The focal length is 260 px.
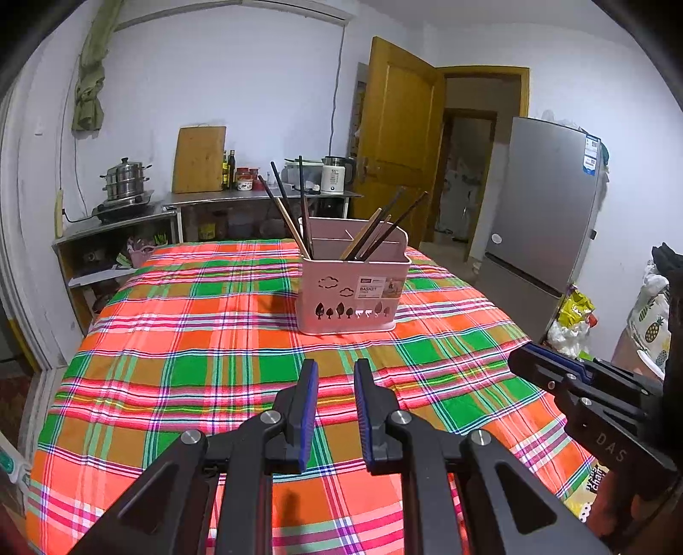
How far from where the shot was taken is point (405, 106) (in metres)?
1.53

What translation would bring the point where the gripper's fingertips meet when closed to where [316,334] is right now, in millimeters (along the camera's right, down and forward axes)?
(-30, 15, 235)

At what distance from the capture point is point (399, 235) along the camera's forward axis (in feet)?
1.23

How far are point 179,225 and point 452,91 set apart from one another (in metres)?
3.65

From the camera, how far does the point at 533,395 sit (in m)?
0.27

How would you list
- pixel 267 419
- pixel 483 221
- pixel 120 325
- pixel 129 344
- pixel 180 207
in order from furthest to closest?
1. pixel 483 221
2. pixel 180 207
3. pixel 120 325
4. pixel 129 344
5. pixel 267 419

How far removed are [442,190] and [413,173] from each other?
1.84 m

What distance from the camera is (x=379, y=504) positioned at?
0.17 meters

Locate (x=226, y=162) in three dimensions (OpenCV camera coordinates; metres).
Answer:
(-0.725, -0.886, 1.425)

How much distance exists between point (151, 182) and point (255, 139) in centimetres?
74.8

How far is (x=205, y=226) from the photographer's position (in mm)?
1458

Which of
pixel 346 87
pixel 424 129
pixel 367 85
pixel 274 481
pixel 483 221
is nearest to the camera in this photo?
pixel 274 481

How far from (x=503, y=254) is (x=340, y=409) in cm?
125.6

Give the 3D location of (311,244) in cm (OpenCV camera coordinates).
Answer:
(-3.4, -7.0, 33.6)

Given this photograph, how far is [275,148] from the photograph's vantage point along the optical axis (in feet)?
5.17

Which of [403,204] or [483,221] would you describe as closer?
[403,204]

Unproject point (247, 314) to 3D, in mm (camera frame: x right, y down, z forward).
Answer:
(-134, 24, 372)

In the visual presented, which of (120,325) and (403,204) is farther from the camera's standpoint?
(403,204)

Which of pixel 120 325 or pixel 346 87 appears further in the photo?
pixel 346 87

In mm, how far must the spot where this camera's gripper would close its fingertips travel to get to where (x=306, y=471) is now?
132

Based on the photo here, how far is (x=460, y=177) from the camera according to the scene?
342.0cm

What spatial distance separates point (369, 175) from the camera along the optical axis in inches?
66.24

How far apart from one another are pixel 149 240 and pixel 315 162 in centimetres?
114.0

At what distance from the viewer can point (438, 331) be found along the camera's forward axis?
395mm

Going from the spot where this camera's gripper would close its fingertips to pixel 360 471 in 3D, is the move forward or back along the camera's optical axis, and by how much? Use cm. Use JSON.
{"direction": "forward", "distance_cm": 6.6}

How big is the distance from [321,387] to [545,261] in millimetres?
1210

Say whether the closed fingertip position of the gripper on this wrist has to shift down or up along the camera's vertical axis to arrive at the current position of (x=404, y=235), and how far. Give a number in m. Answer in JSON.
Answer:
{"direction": "up", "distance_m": 0.126}
